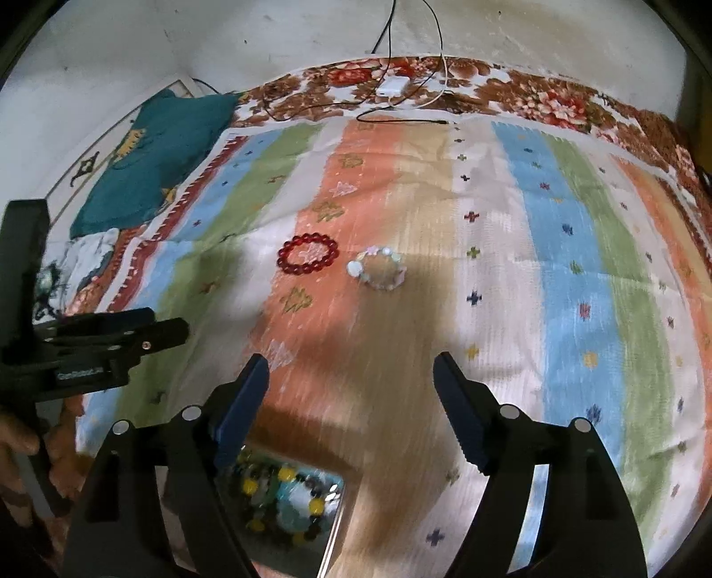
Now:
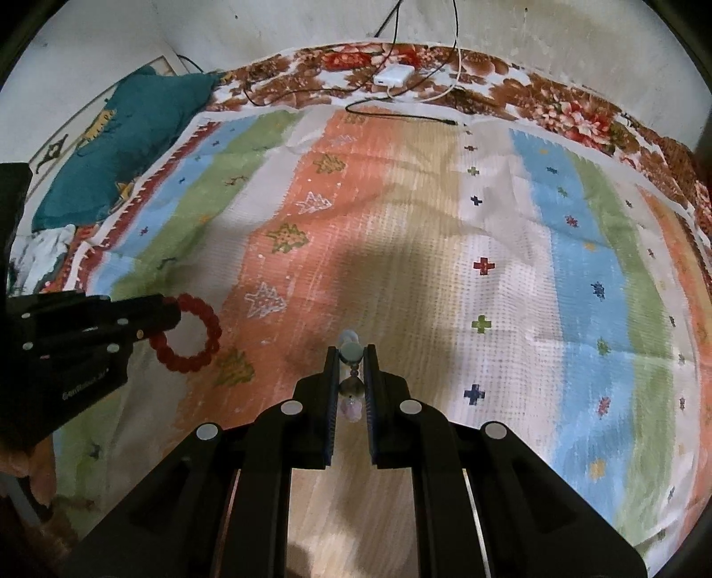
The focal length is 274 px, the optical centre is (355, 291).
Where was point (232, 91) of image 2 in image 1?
[253, 109]
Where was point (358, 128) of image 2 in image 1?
[369, 133]
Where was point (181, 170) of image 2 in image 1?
[222, 176]
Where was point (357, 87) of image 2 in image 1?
[362, 100]
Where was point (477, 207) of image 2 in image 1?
[466, 182]
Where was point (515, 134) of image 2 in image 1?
[497, 125]
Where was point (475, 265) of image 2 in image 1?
[465, 216]
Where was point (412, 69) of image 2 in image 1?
[407, 80]
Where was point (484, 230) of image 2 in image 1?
[472, 195]
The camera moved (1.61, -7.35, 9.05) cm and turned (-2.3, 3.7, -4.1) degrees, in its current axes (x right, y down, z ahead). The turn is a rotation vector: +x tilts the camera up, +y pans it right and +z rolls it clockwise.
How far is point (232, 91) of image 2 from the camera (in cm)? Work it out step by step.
Match in image 1: (253, 109)
Lens distortion: too large to triangulate
Estimated depth: about 55.7 cm
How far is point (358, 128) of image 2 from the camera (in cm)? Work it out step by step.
Match in image 1: (369, 133)
Lens distortion: too large to triangulate
Estimated depth: about 37.7 cm
